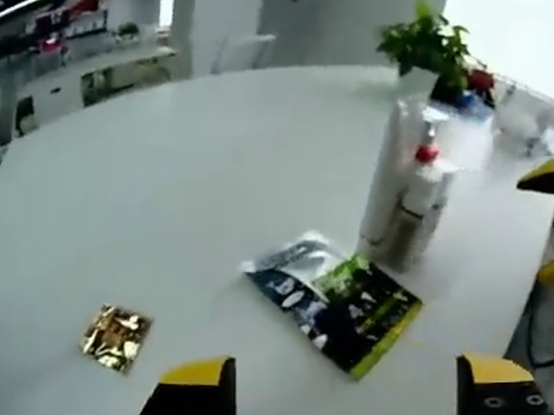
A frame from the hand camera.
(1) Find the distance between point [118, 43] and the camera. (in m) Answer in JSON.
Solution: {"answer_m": 3.597}
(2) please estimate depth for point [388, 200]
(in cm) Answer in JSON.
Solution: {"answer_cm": 26.9}
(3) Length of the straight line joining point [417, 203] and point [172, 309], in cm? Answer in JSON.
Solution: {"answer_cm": 25.5}
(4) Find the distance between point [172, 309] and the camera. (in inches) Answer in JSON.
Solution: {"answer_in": 10.6}
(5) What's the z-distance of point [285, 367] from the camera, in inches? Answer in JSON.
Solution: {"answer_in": 8.8}
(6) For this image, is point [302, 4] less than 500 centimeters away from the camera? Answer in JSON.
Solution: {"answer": true}
